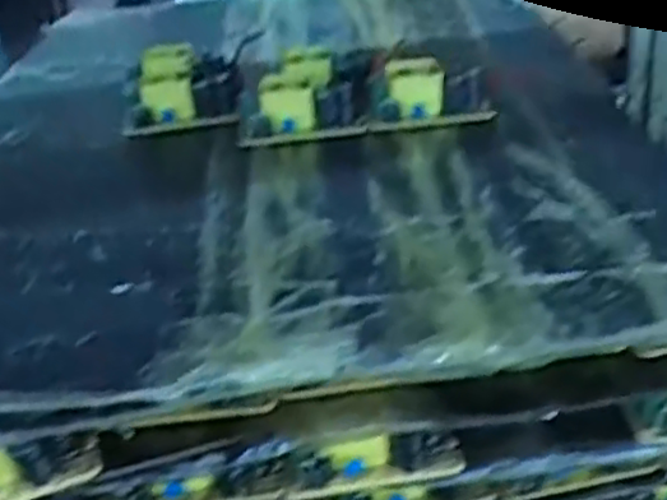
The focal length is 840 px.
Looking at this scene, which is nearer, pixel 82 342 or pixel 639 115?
pixel 82 342

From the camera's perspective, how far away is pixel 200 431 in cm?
30.0

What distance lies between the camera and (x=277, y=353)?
0.915ft

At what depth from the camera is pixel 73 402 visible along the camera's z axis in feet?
0.88

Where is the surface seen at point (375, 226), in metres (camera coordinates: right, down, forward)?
(0.017, -0.010, 0.342)

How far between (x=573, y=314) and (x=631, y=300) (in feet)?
0.07

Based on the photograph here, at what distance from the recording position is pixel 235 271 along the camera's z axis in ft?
1.07

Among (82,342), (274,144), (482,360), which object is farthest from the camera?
(274,144)

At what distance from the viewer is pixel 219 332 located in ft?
0.95

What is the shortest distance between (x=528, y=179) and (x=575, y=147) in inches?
1.68

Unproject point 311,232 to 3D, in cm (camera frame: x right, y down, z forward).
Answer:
(-0.9, -0.7, 34.2)

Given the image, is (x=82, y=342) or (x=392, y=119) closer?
(x=82, y=342)

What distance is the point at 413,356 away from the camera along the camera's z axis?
26.8cm

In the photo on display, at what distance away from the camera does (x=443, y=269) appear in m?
0.31

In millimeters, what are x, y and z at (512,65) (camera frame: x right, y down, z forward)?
(104, -108, 487)

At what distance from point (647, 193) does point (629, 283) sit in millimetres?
72

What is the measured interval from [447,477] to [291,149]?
0.612ft

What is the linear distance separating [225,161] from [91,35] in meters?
0.30

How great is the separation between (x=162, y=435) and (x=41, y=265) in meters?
0.09

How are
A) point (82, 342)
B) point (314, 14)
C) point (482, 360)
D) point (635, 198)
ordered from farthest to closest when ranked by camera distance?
point (314, 14) → point (635, 198) → point (82, 342) → point (482, 360)

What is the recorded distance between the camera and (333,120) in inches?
16.75

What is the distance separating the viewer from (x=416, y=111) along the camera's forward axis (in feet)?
1.39

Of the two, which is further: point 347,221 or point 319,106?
point 319,106
